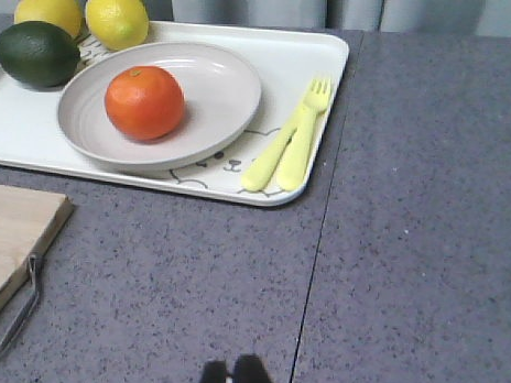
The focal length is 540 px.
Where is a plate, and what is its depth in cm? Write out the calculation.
Pixel: (221, 87)
Endpoints: (65, 136), (258, 75)
Size in pixels = sqrt((258 - 65)^2 + (136 - 75)^2) = 202 px
True size ≈ 19.7 cm
Distance from the camera = focal length * true size / size in pixels = 540 * 19.7 / 202 = 52.7 cm
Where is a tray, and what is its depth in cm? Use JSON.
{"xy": [3, 123], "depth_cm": 55.4}
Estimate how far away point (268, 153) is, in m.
0.482
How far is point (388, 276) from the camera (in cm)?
40.0
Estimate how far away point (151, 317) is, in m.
0.394
